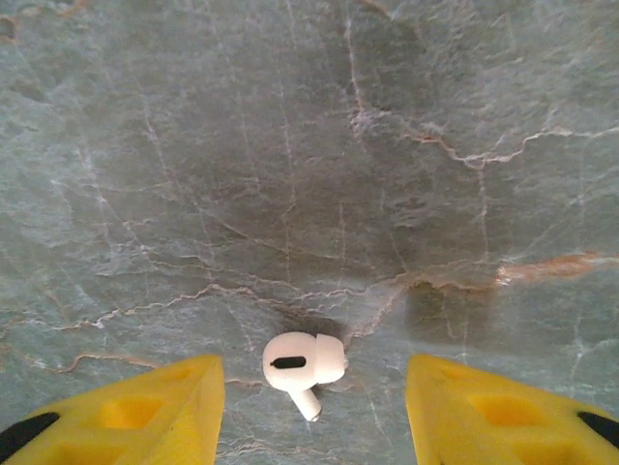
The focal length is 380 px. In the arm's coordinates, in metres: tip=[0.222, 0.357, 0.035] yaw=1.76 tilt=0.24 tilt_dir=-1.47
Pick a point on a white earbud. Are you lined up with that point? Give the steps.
White earbud: at (303, 363)
Spot straight below the gripper: (320, 352)
Offset right in the image: about -0.004 m
Offset up in the image: about -0.002 m
Image right, in the arm's axes = (cos(yaw), sin(yaw)) = (cos(1.76), sin(1.76)) = (-0.188, 0.982)
Image up, in the arm's axes = (-sin(yaw), cos(yaw)) = (-0.982, -0.188)
Move = offset right * image right + offset up * image up = -0.004 * (-0.188, 0.982) + (-0.002) * (-0.982, -0.188) = (0.003, -0.004) m
Goal = tip + move = (0.222, 0.357) + (0.003, -0.004) = (0.225, 0.353) m
Length of the move = sqrt(0.003^2 + (-0.004)^2) = 0.005 m
Lined up (within 0.02 m)? 0.005 < 0.02, so yes
